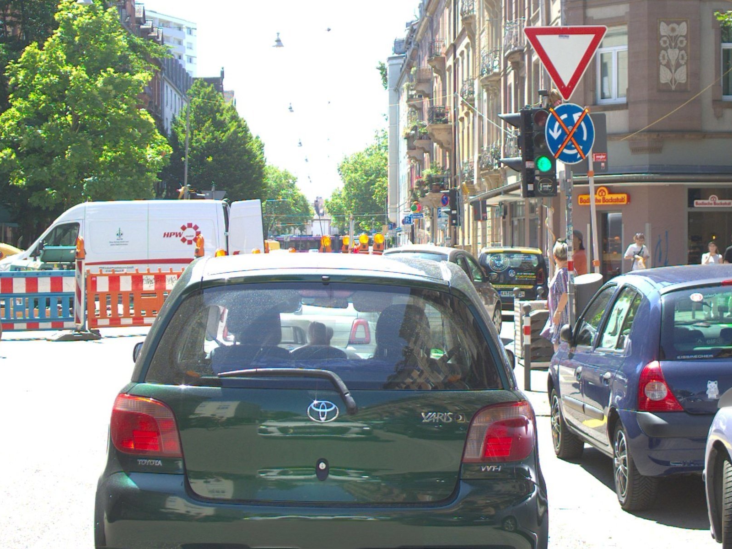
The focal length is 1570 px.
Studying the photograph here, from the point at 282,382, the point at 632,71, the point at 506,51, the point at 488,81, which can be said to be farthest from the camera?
the point at 488,81

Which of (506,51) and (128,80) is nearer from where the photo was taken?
(128,80)

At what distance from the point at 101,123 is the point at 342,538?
143 ft

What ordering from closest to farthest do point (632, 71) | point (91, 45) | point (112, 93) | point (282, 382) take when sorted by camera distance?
point (282, 382), point (632, 71), point (112, 93), point (91, 45)

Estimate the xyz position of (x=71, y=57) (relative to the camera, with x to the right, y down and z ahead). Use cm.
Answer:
(-853, -624, 4528)

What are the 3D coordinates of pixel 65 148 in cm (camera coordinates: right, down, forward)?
(-875, -365, 4554)

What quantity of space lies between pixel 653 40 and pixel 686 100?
175cm

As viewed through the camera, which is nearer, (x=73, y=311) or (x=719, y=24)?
(x=73, y=311)

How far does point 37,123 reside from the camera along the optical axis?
45619 mm

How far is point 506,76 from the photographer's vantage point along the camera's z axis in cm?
5812

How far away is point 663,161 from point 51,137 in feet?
57.7

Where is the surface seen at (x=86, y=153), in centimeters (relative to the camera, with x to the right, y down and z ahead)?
(-808, -347, 4515)

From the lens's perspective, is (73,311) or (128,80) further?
(128,80)

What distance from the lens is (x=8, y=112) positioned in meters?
51.7

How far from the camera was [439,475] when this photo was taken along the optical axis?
5330 millimetres

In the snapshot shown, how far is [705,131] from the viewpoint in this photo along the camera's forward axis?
3992cm

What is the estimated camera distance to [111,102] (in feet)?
148

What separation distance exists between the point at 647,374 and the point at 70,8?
4490cm

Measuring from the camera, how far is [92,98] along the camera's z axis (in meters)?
45.3

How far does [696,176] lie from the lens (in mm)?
38764

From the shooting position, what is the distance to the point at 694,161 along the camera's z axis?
40111mm

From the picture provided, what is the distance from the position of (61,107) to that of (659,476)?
39.4 m

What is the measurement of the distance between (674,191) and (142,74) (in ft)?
66.4
